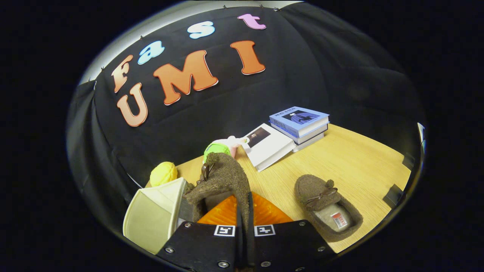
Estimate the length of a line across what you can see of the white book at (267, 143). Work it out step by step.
Real span ≈ 15.9 cm
Opposite edges: (248, 157), (282, 133)
Apparent span = √((282 - 248)² + (157 - 133)²) = 42 px
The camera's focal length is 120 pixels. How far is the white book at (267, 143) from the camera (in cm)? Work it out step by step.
Depth = focal length × real span / apparent span = 120 × 15.9 / 42 = 45.4 cm
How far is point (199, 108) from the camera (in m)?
0.650
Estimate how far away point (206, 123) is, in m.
0.692
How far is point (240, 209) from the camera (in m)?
0.099
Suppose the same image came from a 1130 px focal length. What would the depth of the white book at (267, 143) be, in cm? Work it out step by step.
Depth = focal length × real span / apparent span = 1130 × 15.9 / 42 = 427.8 cm
